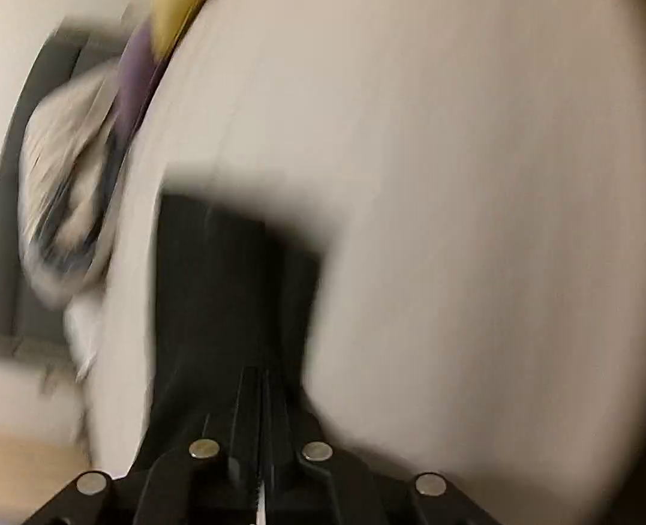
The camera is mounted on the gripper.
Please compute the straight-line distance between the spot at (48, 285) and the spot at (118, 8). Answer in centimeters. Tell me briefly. The distance separating the spot at (48, 285) and the spot at (118, 8) is roughly 213.3 cm.
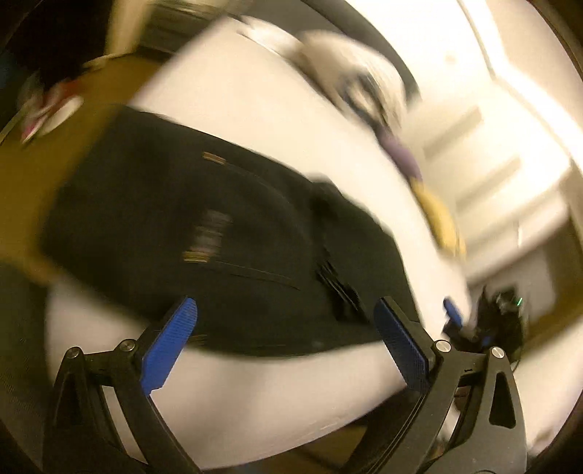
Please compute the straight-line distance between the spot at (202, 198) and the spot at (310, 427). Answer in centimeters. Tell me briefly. The distance separating the spot at (202, 198) and the spot at (310, 427) is roughly 28.6 cm.
